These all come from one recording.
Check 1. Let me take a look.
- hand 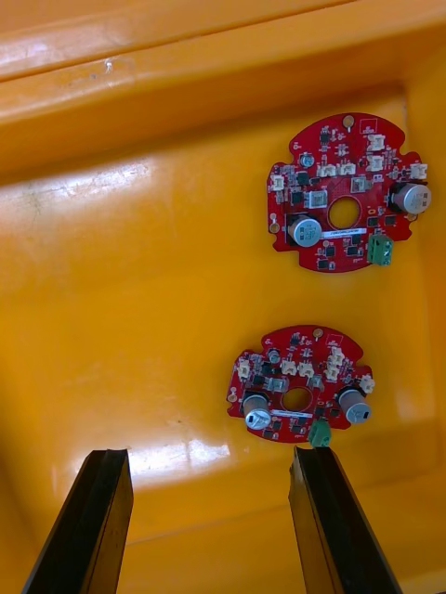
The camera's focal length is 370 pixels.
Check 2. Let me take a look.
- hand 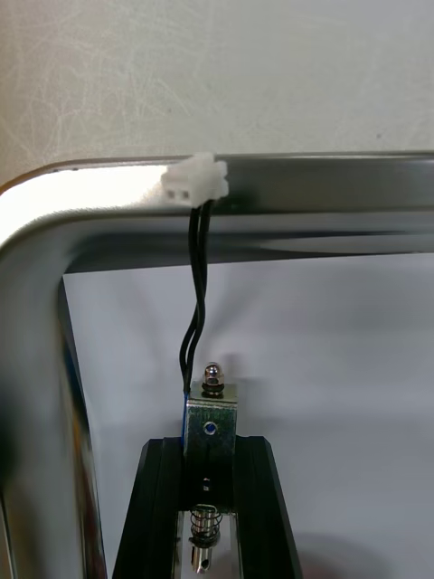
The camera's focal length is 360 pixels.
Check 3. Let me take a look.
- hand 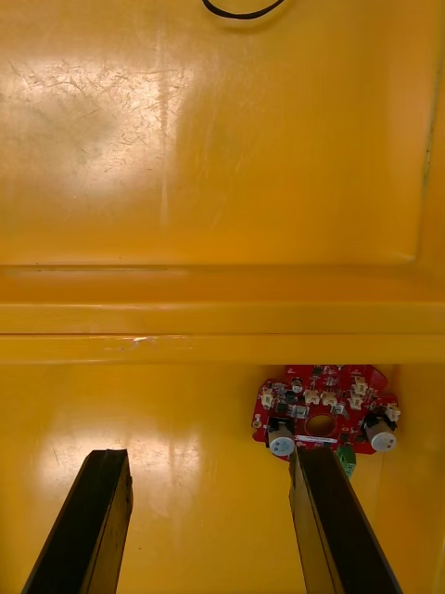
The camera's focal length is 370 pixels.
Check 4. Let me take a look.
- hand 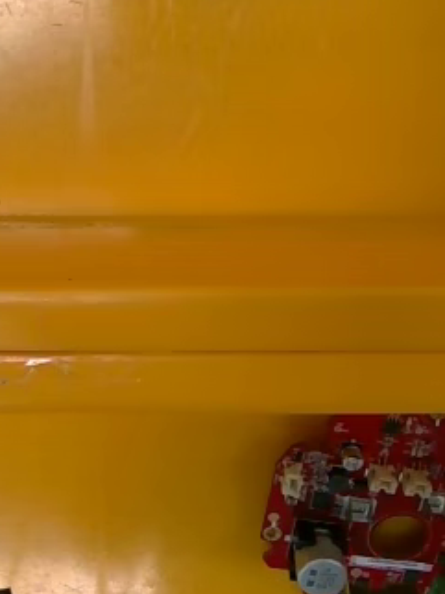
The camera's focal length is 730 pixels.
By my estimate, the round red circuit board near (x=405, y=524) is 25cm from the camera.
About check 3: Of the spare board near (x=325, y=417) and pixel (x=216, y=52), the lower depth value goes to pixel (x=216, y=52).
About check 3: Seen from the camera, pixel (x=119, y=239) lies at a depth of 22cm.
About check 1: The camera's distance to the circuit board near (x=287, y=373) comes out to 22cm.
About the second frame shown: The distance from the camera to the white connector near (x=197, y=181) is 7cm.
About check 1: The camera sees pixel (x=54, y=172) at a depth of 20cm.
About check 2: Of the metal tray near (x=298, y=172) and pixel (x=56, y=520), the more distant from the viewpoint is pixel (x=56, y=520).
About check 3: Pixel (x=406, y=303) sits 16cm from the camera.
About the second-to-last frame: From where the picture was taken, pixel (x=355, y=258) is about 22cm away.
